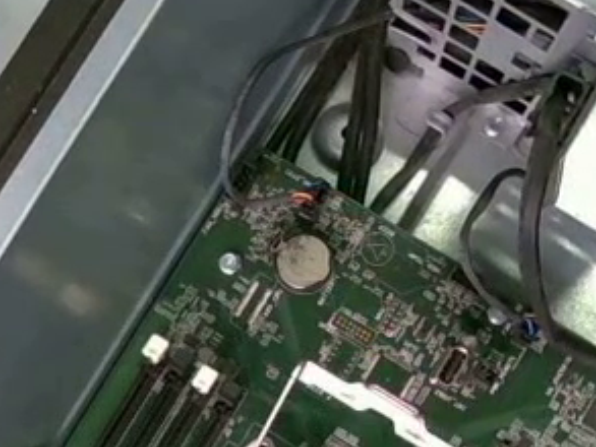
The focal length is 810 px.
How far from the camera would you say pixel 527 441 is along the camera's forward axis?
0.926 feet

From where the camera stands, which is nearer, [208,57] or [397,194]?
[208,57]

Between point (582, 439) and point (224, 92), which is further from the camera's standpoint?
point (582, 439)

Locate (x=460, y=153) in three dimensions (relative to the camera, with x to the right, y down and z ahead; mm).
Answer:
(64, -27, 320)

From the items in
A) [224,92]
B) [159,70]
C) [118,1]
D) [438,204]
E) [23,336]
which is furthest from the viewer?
[438,204]

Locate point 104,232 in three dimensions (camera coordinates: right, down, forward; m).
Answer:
(-0.052, 0.003, 0.219)

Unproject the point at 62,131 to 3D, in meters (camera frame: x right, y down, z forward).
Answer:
(-0.045, -0.017, 0.158)

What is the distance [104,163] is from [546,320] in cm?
15.8

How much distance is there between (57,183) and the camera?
165mm

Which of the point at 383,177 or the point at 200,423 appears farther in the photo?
the point at 383,177

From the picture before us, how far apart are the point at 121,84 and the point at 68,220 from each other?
0.121ft

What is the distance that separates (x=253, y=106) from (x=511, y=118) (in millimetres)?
100

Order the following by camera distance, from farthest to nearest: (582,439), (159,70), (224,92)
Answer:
(582,439), (224,92), (159,70)

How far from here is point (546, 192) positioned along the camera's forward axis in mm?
225

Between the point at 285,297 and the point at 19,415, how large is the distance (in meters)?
0.103

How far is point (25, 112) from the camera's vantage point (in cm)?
15.8

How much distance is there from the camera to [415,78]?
1.079 feet

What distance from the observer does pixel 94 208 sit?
0.649 feet

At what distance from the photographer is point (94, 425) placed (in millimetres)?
290

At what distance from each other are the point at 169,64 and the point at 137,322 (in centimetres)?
13.2

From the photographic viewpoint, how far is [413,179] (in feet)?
1.047

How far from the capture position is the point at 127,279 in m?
0.264

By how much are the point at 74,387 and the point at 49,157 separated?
0.138 meters
